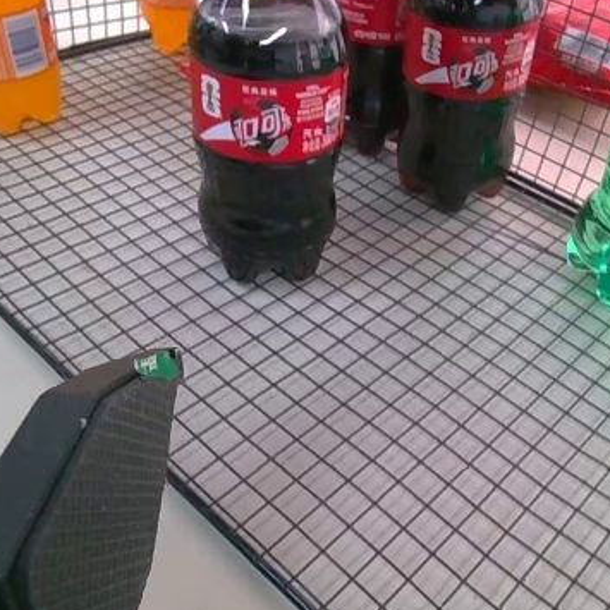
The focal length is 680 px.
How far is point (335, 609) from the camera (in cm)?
21.1
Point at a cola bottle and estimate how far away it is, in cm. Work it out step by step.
Position in the image: (268, 52)
Edge pixels: (191, 100), (342, 100)
Span in pixels = 342 - 191 = 151 px
Actual span ≈ 5.8 cm
Depth = focal length · actual span / span in pixels = 680 · 5.8 / 151 = 26.1 cm
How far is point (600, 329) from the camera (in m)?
0.322
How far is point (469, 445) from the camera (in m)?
0.263
